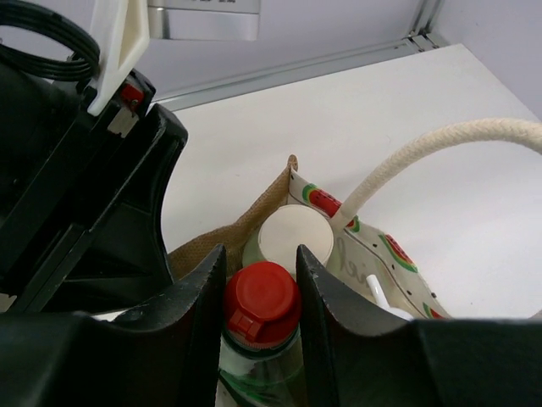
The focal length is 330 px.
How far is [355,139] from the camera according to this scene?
1.479 ft

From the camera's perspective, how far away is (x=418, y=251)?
1.216 feet

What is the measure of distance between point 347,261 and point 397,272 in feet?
0.138

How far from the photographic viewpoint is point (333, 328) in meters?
0.072

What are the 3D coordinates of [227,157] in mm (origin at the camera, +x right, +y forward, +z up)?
(-57, 434, 64)

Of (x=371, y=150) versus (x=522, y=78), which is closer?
(x=371, y=150)

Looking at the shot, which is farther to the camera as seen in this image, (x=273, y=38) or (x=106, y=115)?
(x=273, y=38)

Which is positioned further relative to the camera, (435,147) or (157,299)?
(435,147)

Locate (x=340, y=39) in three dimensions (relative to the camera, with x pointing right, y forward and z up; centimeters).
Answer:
(12.7, 59.7, 30.2)

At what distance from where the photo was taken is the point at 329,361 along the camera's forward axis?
0.075 metres

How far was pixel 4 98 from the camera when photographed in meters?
0.107

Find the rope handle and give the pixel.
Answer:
(417, 149)

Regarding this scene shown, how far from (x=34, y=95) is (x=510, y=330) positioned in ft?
0.475

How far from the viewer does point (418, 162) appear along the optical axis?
17.06 inches

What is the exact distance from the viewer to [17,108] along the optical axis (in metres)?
0.109

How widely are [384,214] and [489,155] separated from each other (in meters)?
0.183

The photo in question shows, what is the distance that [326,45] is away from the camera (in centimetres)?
59.7

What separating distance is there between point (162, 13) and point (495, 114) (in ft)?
1.711
